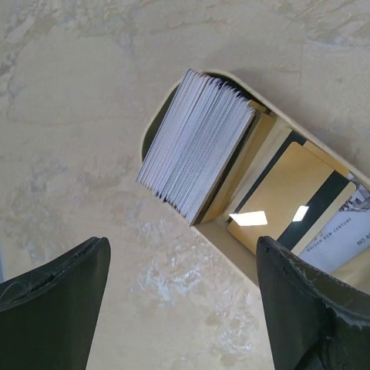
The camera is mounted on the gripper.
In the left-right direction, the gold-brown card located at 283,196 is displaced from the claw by 70 millimetres to the right.
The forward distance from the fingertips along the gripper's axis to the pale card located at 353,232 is 50 millimetres.
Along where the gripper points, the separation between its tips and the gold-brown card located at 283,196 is 78 millimetres.
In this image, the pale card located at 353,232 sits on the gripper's right.
